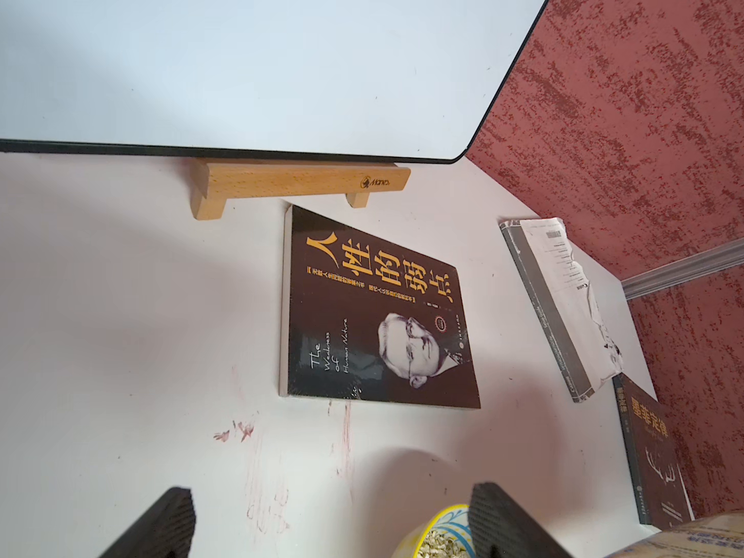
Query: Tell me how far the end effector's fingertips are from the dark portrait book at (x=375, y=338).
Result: It's 19.9 centimeters.
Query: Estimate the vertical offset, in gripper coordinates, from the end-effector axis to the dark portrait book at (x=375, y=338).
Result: The gripper should go 6.7 centimeters down.
